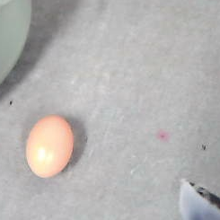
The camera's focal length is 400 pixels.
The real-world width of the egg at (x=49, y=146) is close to 2 inches.
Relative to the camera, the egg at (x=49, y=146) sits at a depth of 14 inches.
